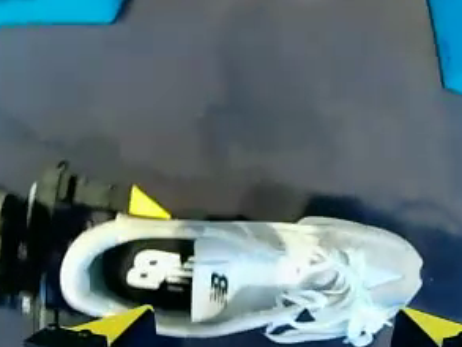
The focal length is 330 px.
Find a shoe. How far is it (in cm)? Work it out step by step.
Position in the image: (319, 278)
Edge pixels: (238, 331), (243, 223)
Apparent size = √((243 - 238)² + (331 - 223)²) = 108 px
Actual size ≈ 7.1 cm
Distance = focal length · actual size / apparent size = 330 · 7.1 / 108 = 21.7 cm
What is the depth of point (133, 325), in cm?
9.7
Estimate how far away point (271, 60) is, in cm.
33.0
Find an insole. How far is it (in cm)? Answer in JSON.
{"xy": [147, 270], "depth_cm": 23.1}
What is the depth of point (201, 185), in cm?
29.4
